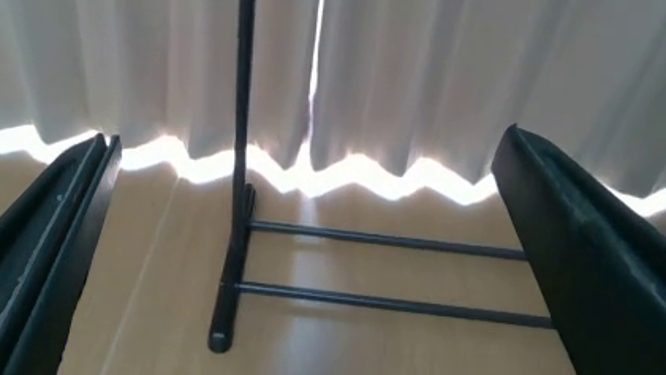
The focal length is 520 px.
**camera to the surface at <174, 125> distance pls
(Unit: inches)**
Estimated at 44.5 in.

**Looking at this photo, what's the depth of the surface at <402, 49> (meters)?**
I'd estimate 1.007 m.

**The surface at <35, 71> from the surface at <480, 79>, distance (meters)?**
Close to 0.940 m.

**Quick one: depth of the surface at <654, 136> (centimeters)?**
It's 113.1 cm away.

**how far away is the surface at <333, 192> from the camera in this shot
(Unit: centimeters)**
Roughly 116.3 cm.

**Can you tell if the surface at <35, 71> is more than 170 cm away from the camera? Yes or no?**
No

